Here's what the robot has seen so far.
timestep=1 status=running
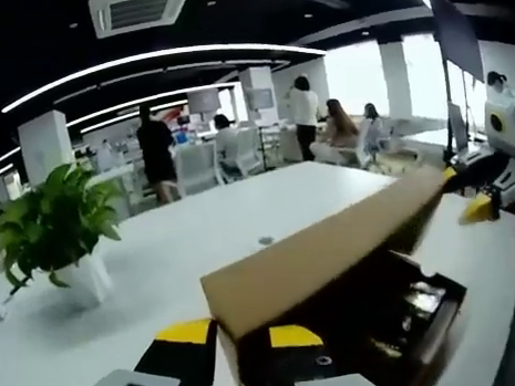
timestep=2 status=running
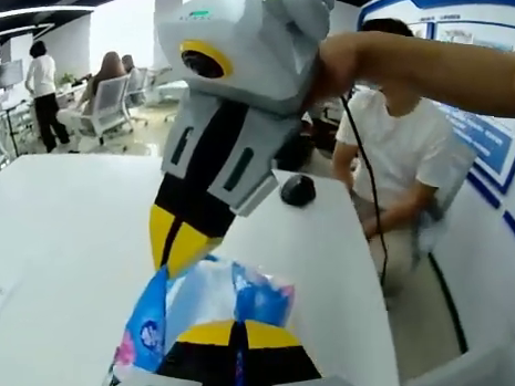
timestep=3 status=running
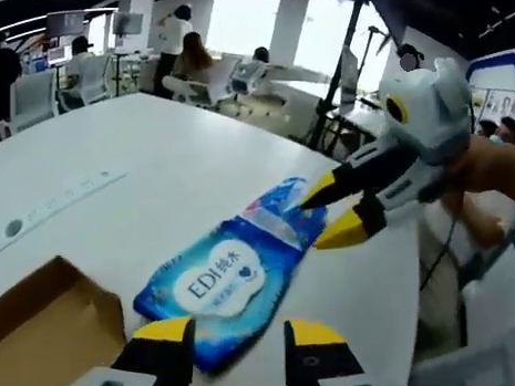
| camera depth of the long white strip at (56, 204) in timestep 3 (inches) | 12 |
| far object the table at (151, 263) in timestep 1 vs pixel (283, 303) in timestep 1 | table at (151, 263) in timestep 1 |
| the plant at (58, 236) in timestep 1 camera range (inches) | 13 |
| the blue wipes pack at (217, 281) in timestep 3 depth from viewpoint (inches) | 9 |
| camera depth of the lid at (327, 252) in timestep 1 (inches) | 5 |
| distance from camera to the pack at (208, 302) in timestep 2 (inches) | 5 |
